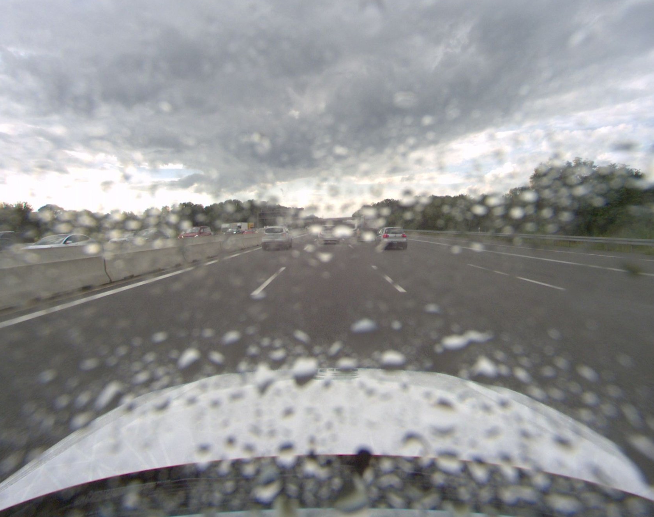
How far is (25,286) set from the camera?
8.22 m

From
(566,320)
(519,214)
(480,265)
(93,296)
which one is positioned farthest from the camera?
(519,214)

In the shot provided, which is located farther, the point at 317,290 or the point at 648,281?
the point at 648,281

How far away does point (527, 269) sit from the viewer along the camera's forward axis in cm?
1273

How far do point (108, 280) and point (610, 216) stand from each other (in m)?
44.0

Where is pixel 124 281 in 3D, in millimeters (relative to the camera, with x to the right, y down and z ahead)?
(-6235, 665, 11583)

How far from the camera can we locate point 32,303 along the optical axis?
8.26 m

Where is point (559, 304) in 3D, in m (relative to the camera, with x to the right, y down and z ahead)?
(4.37, 0.84, 7.27)

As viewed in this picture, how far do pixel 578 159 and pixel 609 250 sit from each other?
24997 millimetres

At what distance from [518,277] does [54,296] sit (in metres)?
12.0

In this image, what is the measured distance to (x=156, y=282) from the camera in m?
11.1

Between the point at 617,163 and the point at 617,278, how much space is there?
56208 mm

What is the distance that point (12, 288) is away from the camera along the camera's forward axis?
787 centimetres

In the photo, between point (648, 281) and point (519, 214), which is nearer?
point (648, 281)

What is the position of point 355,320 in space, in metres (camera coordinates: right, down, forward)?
(0.46, 0.98, 6.31)

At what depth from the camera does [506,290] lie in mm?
8854

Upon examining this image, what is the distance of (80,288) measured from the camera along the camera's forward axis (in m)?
9.83

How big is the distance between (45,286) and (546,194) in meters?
46.5

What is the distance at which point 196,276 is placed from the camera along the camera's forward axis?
480 inches

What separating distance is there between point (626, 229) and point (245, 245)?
35.2 m

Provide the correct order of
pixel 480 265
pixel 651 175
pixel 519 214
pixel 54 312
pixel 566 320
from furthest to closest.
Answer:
pixel 519 214
pixel 651 175
pixel 480 265
pixel 54 312
pixel 566 320

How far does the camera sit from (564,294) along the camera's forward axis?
27.3ft

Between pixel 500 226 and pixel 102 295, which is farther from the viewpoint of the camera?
pixel 500 226
